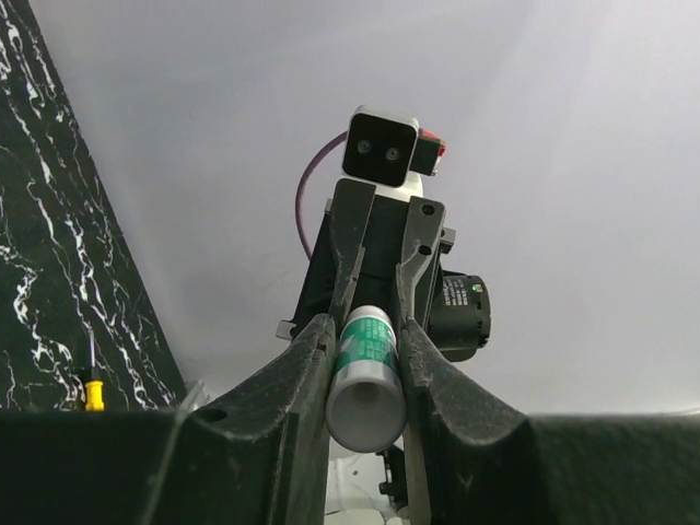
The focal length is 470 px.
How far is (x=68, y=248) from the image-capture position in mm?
630

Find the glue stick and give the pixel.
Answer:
(366, 377)

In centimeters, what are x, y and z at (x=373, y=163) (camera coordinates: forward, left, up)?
(29.2, -1.5, 6.1)

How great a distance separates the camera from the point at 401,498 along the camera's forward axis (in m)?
0.542

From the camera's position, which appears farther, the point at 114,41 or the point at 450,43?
the point at 114,41

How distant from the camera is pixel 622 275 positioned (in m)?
0.757

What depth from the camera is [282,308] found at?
829 mm

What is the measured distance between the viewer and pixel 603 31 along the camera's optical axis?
0.646 metres

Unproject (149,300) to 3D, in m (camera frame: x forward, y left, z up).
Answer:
(0.795, 0.330, -0.063)

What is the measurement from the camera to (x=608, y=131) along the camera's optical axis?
0.685m

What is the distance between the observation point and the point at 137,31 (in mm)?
725

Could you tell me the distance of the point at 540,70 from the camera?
2.201 feet

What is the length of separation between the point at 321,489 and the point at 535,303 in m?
0.746

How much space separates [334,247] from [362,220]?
0.094ft

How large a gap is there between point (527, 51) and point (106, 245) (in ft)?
2.216

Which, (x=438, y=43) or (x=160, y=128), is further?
(x=160, y=128)

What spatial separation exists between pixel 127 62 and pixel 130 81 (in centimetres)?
2.7
